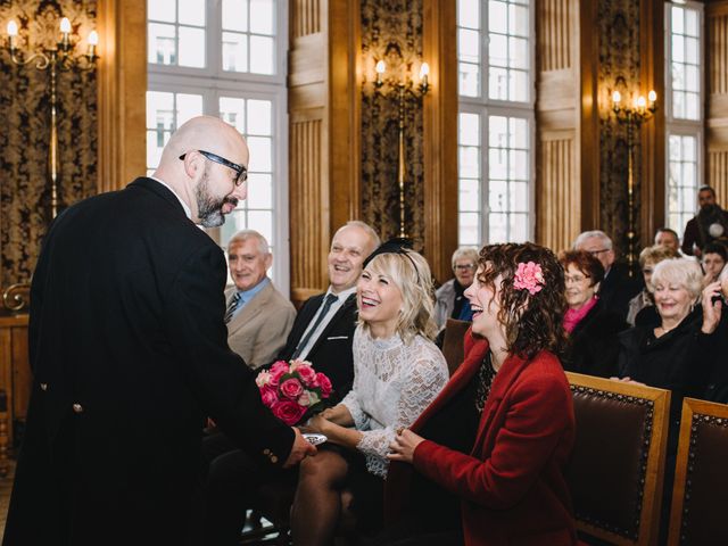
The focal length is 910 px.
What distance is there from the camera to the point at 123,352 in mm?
2420

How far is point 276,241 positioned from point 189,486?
18.8 ft

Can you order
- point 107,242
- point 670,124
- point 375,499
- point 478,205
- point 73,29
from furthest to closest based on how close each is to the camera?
1. point 670,124
2. point 478,205
3. point 73,29
4. point 375,499
5. point 107,242

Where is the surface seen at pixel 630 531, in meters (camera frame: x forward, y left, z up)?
(2.71, -0.79, -0.77)

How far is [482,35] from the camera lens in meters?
9.54

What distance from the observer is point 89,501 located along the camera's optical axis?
2.44 m

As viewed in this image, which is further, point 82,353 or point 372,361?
point 372,361

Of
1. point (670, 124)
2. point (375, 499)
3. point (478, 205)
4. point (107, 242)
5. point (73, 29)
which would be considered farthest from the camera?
point (670, 124)

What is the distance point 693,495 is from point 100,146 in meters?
5.27

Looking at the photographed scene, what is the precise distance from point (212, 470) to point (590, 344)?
6.31 ft

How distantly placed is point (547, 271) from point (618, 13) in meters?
8.60

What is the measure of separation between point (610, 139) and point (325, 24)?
13.3 ft

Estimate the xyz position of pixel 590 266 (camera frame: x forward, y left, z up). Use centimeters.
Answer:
(492, -122, 3)

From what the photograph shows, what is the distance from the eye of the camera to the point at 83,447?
7.98 feet

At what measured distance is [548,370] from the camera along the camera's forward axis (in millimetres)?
2523

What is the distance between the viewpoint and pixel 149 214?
2.46 m

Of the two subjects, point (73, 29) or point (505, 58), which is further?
point (505, 58)

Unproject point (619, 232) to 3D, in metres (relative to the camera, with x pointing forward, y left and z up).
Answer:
(10.46, -2.92, 0.46)

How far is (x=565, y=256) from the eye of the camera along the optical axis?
16.7ft

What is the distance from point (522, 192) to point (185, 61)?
4.14m

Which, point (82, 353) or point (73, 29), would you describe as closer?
point (82, 353)

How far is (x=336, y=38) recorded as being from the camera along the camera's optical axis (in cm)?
788

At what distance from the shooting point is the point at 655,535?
8.82 feet
